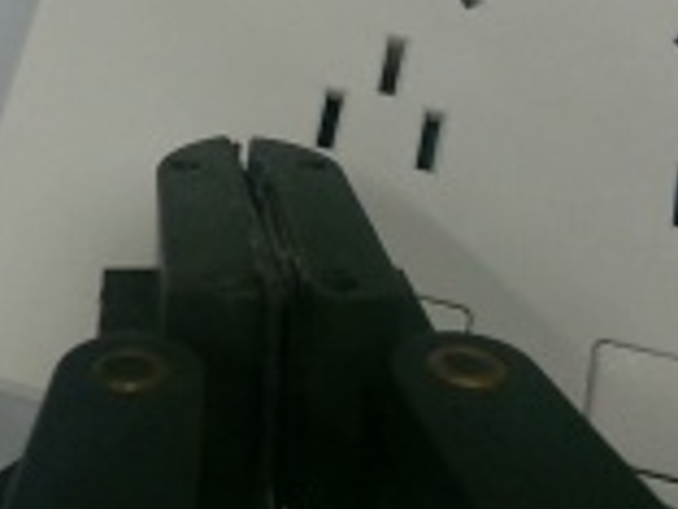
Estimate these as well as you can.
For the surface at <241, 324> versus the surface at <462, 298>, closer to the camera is the surface at <241, 324>.
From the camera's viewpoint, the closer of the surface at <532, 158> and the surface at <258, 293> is the surface at <258, 293>.
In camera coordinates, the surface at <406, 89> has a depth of 12.4 cm.
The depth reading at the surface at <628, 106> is 12.7 cm.
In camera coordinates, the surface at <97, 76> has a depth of 12.1 cm.
